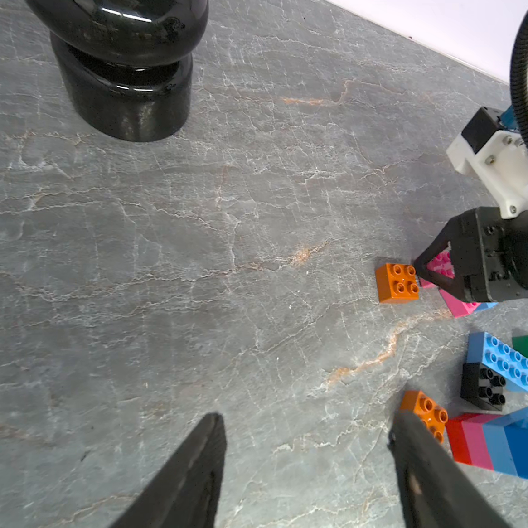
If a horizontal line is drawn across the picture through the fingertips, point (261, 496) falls below it.
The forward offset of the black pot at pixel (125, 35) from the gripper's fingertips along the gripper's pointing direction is 149 mm.
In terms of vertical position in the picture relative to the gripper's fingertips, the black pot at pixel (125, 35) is further up.
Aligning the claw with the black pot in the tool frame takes 103 mm left and 115 mm up.
